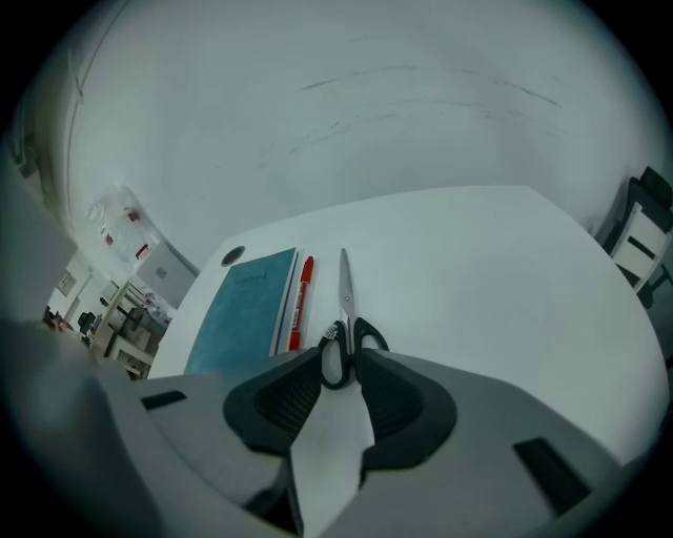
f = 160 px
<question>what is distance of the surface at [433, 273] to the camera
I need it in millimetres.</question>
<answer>It's 172 millimetres away.</answer>
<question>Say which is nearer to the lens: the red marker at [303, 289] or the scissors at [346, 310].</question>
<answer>The scissors, I think.</answer>
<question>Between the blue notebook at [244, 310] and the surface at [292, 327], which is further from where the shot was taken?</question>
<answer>Farther: the blue notebook at [244, 310]</answer>
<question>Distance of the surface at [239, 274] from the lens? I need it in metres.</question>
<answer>It's roughly 0.257 metres from the lens.</answer>
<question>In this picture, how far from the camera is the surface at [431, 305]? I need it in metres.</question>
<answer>Roughly 0.148 metres from the viewpoint.</answer>
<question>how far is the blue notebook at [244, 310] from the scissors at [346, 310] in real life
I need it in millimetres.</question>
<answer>Somewhere around 139 millimetres.</answer>
